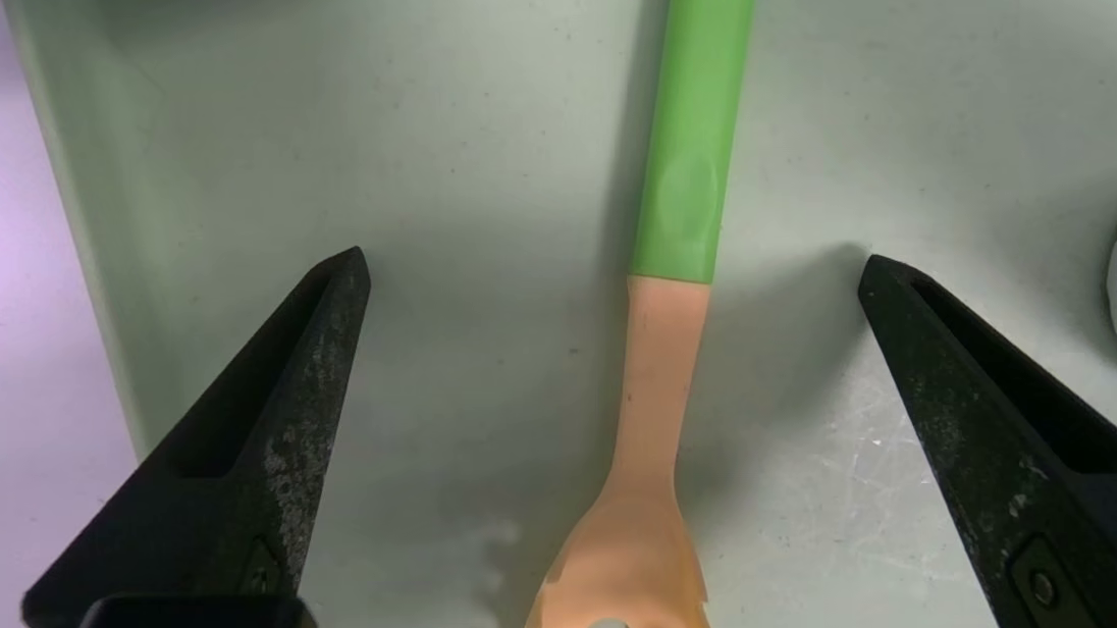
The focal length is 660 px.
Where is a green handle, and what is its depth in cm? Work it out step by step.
Position in the image: (709, 13)
Opposite edges: (658, 96), (736, 107)
Span in the image = √((736 - 658)² + (107 - 96)²) = 79 px
Physical span ≈ 1.4 cm
Distance = focal length · physical span / span in the image = 660 · 1.4 / 79 = 11.7 cm
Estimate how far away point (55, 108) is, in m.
0.12
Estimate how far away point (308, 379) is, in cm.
9.1
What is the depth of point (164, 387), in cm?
13.0
